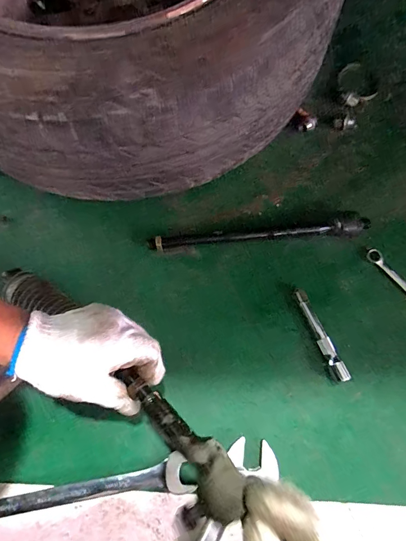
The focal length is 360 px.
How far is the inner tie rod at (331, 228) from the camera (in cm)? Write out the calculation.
Opposite edges: (147, 241), (371, 222)
Physical size ≈ 30.9 cm
Apparent size = √((371 - 147)² + (241 - 222)²) = 225 px
Depth = focal length · physical size / apparent size = 360 · 30.9 / 225 = 49.4 cm
